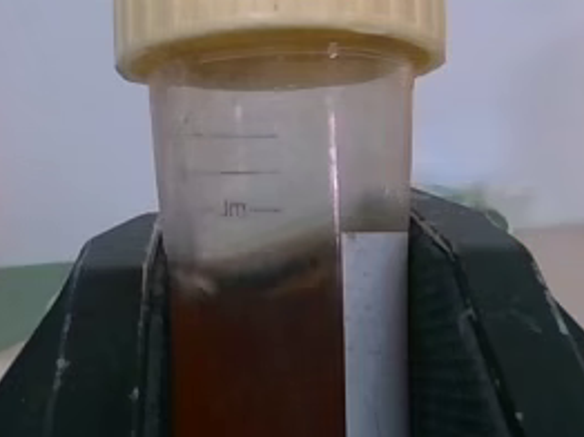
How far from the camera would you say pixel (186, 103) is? 8 cm.
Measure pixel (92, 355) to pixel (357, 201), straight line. 3 cm.
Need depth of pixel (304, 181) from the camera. 8 cm.
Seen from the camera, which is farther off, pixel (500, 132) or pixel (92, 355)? Pixel (500, 132).
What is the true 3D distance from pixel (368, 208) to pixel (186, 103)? 2 cm.
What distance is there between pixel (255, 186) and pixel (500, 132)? 47 cm.
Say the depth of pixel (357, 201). 8 cm.
